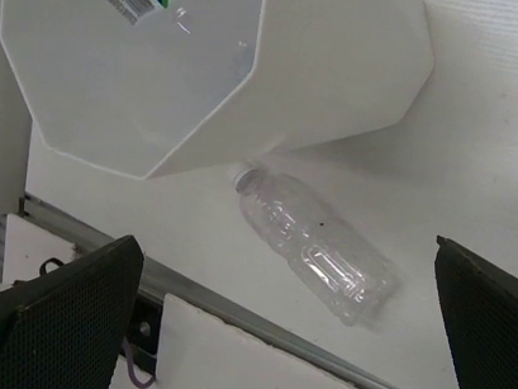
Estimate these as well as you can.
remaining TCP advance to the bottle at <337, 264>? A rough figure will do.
16 centimetres
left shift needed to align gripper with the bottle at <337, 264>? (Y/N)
N
